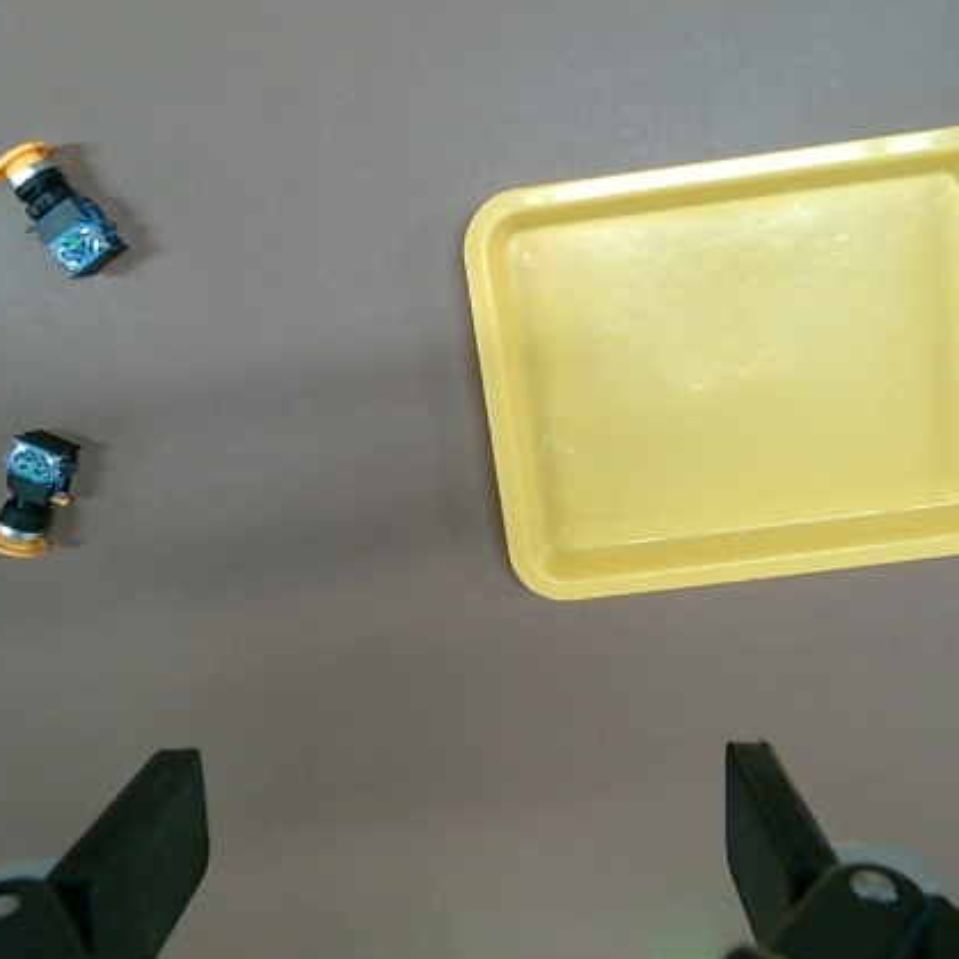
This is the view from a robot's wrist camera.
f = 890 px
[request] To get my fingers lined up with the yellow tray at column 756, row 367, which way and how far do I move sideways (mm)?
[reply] Right by 164 mm.
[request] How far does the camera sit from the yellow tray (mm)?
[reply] 570 mm.
